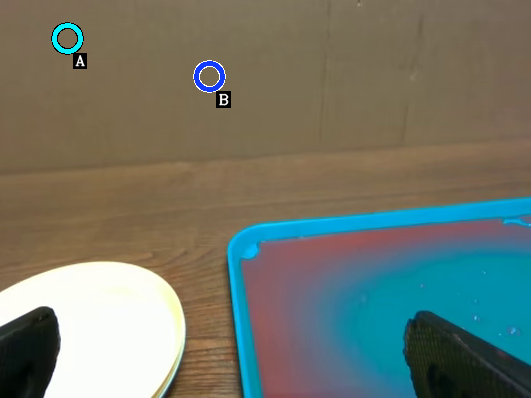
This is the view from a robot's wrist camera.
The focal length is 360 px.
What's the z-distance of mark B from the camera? 0.557 m
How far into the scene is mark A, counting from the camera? 0.504 m
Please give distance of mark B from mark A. 0.217 m
